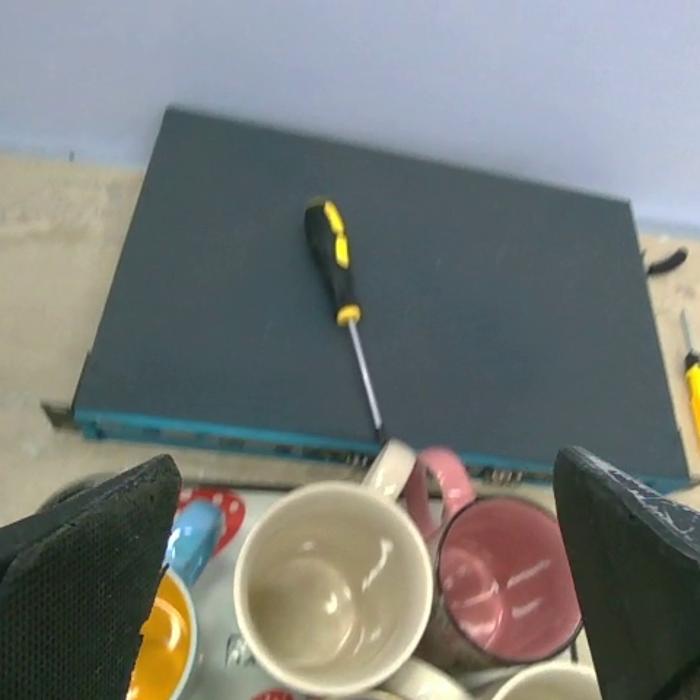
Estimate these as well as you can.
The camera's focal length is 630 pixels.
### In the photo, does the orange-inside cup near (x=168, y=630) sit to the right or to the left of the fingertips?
left

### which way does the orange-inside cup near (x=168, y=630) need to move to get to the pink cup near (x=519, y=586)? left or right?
right

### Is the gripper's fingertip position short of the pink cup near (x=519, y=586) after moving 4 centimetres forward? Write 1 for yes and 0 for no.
1

